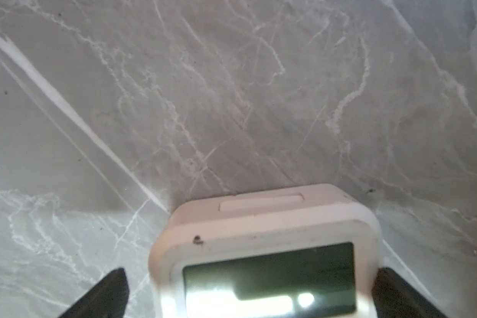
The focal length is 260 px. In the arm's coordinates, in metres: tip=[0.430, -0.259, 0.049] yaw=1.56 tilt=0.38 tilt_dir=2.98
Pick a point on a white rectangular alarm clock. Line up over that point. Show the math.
White rectangular alarm clock: at (267, 289)
Where the gripper would land: (252, 279)
Gap right in the image ≈ 0.006 m
Gap up in the image ≈ -0.004 m
Image right, in the arm's axes = (cos(yaw), sin(yaw)) = (cos(1.56), sin(1.56)) = (0.011, 1.000)
Image up, in the arm's axes = (-sin(yaw), cos(yaw)) = (-1.000, 0.011)
Move = gap right × image right + gap up × image up = 0.006 × (0.011, 1.000) + (-0.004) × (-1.000, 0.011) = (0.004, 0.006) m
New position = tip + move = (0.430, -0.259) + (0.004, 0.006) = (0.434, -0.253) m
Distance to move = √(0.004² + 0.006²) = 0.007 m
Lined up before the move (within 0.02 m)? 0.007 < 0.02, so yes
